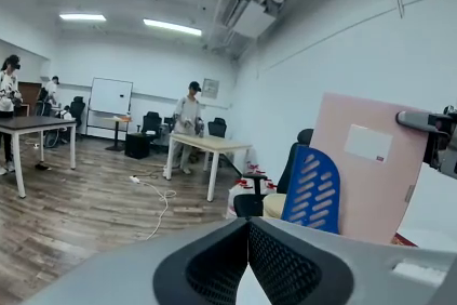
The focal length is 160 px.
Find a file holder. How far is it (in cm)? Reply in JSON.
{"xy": [312, 189], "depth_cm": 34.8}
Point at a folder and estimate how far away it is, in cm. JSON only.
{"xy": [371, 171], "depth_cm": 27.8}
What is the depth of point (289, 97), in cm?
209.9
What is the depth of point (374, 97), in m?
1.016
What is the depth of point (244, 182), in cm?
173.4
